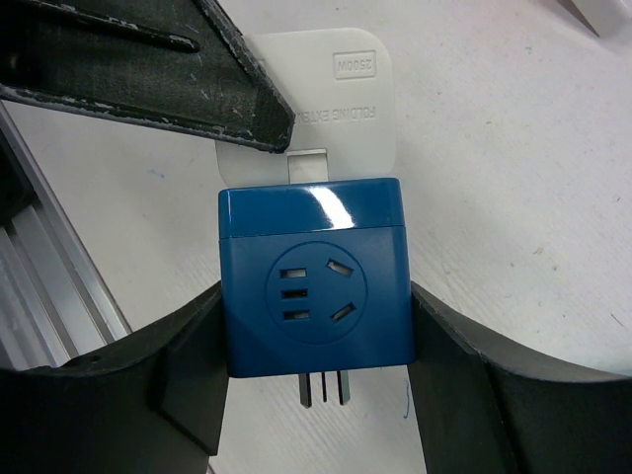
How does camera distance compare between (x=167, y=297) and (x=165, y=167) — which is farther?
(x=165, y=167)

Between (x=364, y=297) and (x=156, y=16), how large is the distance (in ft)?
0.318

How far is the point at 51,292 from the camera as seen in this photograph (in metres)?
0.307

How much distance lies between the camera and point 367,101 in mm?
123

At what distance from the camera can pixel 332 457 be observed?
0.830ft

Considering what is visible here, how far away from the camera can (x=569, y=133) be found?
27.7 centimetres

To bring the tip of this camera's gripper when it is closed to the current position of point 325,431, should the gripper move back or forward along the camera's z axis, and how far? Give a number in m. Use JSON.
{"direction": "forward", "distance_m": 0.108}

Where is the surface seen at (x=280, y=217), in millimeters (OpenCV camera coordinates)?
(-13, -8, 119)

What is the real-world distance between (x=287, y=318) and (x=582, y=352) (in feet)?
0.730

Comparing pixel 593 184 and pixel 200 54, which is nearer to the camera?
pixel 200 54

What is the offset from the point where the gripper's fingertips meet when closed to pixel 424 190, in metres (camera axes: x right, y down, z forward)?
(0.074, -0.057, 0.134)

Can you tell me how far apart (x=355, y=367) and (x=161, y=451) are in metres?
0.057

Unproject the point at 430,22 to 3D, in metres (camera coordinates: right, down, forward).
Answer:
(0.086, -0.180, 0.313)

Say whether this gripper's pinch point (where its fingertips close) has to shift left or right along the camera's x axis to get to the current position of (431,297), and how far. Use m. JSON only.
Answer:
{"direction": "right", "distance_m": 0.035}

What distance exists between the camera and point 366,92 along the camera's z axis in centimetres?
12.2

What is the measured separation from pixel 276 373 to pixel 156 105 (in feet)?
0.277

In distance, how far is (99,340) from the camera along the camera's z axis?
293 millimetres

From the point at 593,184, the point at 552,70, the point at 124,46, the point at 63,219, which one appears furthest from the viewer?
the point at 63,219

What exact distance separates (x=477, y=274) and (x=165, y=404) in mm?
232

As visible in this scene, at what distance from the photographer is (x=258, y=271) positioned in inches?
4.62

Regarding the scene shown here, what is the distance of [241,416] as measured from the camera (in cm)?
26.7

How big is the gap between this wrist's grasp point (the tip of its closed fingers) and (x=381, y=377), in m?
0.137

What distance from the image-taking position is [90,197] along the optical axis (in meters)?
0.323

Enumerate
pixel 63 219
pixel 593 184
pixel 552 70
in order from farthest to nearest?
1. pixel 63 219
2. pixel 552 70
3. pixel 593 184

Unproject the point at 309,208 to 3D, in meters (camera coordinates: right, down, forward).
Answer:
(-0.004, -0.011, 0.120)

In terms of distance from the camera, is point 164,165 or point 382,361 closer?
point 382,361

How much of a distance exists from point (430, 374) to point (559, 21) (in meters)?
0.321
